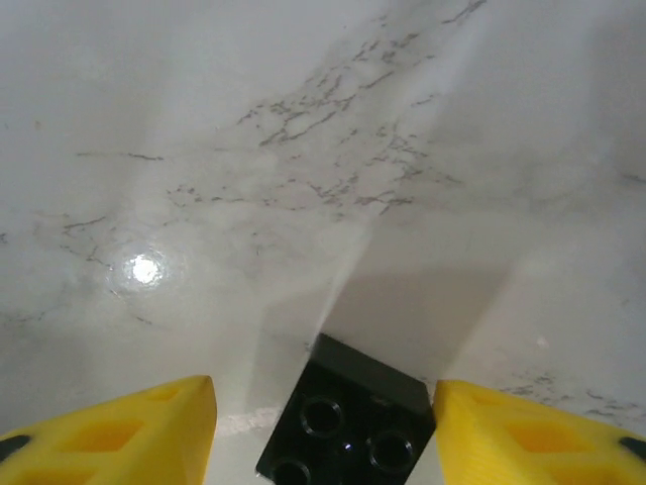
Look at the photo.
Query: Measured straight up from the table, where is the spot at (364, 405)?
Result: Its height is 1.9 centimeters.
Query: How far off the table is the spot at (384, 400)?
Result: It's 1.8 centimeters up.
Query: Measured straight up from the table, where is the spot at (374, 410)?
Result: Its height is 1.9 centimeters.
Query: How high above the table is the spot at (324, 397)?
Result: It's 2.0 centimeters up.
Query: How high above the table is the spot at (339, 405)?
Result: It's 2.0 centimeters up.
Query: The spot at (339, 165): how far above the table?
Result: Its height is 0.0 centimeters.
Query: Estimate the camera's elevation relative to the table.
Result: The camera is at 10.2 centimeters.
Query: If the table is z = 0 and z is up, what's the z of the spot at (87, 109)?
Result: It's 0.0 centimeters up.
